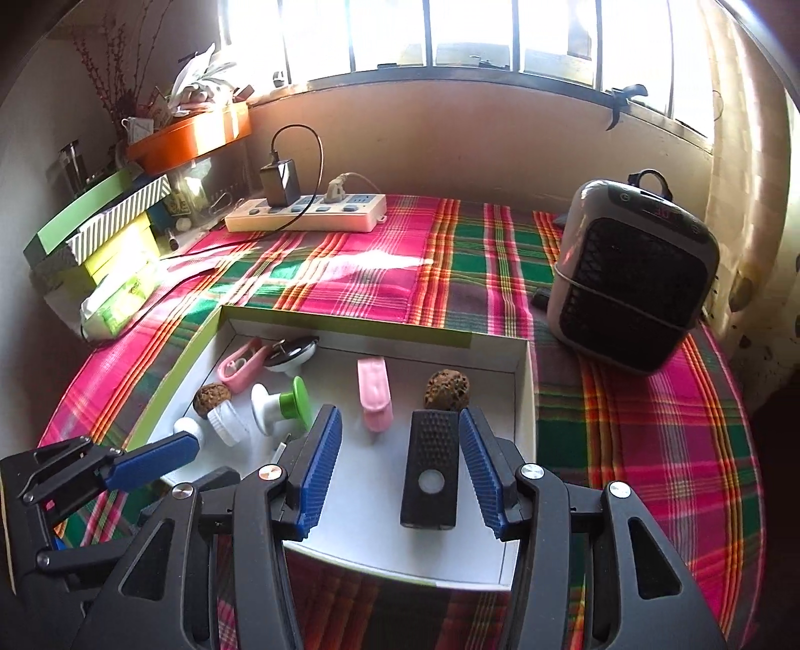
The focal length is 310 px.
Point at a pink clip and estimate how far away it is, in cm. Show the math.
Location: (373, 382)
Edge pixels: (369, 358), (380, 431)
Size in pixels = sqrt((380 - 369)^2 + (431 - 358)^2) = 74 px
Physical size: about 4.6 cm
Depth = focal length * physical size / size in pixels = 310 * 4.6 / 74 = 19.3 cm
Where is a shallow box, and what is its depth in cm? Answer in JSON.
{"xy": [359, 533], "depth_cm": 14.0}
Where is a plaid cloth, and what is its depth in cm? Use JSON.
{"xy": [456, 265], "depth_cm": 31.0}
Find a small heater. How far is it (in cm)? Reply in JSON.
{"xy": [637, 262], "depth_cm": 14.3}
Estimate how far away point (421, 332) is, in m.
0.197
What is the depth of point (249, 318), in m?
0.230
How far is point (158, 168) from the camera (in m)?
0.371
